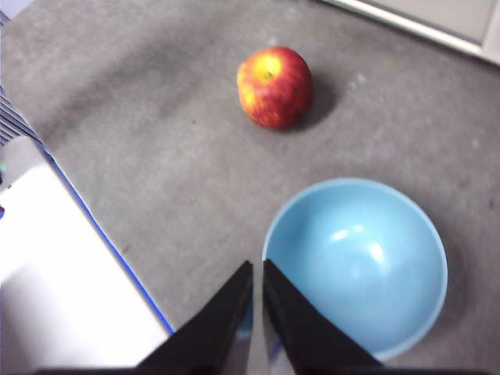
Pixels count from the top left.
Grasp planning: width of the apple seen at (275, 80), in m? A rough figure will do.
0.07 m

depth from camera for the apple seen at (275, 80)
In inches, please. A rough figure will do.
13 in

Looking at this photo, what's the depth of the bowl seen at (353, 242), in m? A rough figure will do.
0.29 m

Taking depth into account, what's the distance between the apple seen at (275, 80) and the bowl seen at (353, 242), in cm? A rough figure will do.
16 cm

